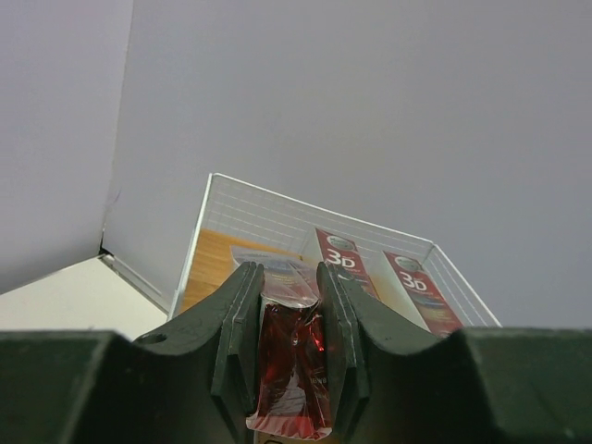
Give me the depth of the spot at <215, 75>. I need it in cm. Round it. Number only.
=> 64
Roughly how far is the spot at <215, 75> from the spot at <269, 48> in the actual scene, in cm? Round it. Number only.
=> 12
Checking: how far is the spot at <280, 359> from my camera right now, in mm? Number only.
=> 113
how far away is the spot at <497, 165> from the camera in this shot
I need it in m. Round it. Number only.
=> 0.48
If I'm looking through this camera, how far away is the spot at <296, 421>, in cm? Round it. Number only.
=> 11
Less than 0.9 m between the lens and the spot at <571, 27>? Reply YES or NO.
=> YES
